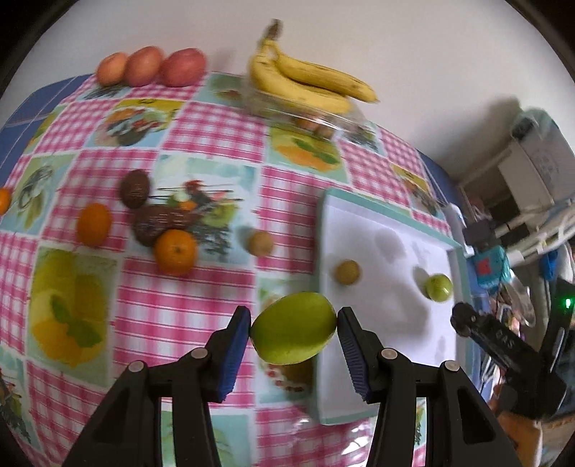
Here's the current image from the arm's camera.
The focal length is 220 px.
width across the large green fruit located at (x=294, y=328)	4.7 centimetres
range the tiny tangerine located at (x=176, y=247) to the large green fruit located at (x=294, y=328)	10.7 centimetres
